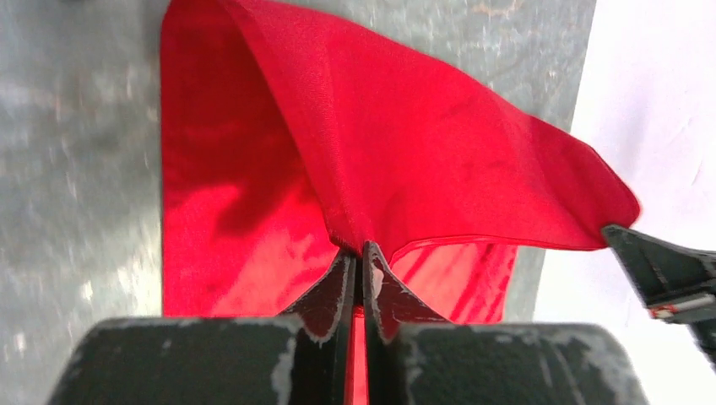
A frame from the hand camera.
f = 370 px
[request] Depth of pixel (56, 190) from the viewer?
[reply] 134 mm
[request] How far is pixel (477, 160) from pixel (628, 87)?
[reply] 418 mm
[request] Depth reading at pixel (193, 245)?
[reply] 176 mm
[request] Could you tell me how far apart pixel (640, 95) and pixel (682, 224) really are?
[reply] 205 mm
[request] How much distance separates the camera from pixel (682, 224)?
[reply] 543 mm
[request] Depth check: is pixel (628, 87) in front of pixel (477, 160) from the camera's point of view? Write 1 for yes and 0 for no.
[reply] 0
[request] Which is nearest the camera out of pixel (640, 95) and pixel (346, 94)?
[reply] Pixel (346, 94)
